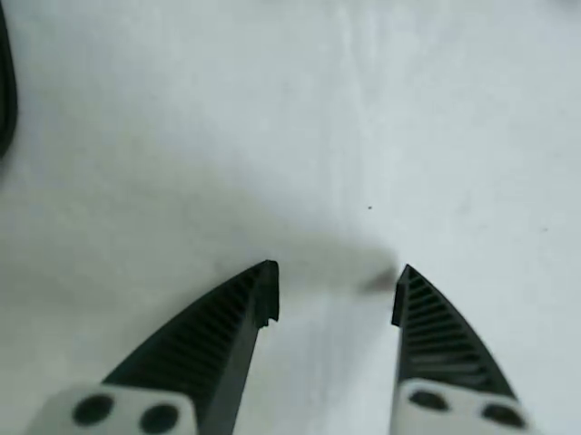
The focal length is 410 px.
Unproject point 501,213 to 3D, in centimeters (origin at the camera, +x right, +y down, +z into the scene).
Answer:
(6.2, -0.1, 12.8)

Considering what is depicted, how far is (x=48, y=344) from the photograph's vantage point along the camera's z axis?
4.85 inches

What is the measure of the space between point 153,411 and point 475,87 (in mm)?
115

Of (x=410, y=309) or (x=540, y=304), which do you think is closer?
(x=410, y=309)

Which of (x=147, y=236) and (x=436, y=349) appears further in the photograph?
(x=147, y=236)

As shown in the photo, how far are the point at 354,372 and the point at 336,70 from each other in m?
0.094

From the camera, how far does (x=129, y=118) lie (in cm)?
11.2

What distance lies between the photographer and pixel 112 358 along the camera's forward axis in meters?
0.126

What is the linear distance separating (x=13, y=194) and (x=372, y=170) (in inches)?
4.00

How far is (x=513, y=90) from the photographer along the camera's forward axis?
12.0 cm

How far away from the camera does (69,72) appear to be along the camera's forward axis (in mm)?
109

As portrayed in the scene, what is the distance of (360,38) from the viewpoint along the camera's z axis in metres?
0.114

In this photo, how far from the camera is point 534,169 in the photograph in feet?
0.413

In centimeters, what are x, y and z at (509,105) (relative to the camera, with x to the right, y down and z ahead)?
(6.2, -3.3, 12.1)

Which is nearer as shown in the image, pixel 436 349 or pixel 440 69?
pixel 436 349

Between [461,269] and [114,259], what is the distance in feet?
0.348

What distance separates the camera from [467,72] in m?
0.118

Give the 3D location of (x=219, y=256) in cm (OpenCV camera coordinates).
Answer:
(-2.4, 1.1, 12.3)

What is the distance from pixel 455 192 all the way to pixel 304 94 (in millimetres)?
54

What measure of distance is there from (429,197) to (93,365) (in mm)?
115

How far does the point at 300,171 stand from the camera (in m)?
0.120
